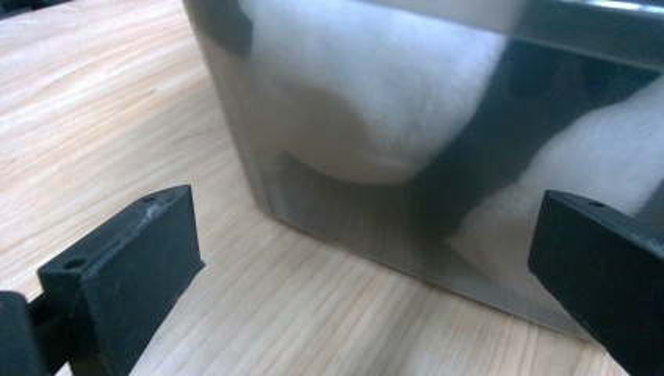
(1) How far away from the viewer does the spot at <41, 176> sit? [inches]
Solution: 7.5 in.
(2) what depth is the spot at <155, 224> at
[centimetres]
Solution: 7.4 cm.
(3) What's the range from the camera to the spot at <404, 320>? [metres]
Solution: 0.148 m.
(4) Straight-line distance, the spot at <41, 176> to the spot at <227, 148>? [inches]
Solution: 4.0 in.
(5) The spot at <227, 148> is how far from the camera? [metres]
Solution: 0.212 m.
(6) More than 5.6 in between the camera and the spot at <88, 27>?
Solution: Yes.
